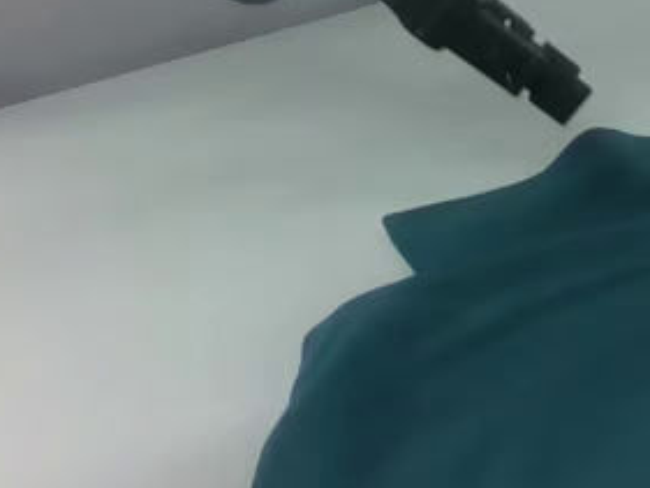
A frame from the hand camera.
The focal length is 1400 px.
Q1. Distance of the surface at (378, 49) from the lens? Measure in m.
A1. about 0.790 m

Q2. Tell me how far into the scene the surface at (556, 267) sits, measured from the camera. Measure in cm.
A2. about 53.1 cm

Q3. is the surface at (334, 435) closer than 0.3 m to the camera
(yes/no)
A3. no

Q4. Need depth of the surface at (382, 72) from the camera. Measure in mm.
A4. about 756 mm

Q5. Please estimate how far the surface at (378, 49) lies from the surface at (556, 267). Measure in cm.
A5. about 29.0 cm

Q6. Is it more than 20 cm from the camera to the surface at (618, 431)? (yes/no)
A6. yes

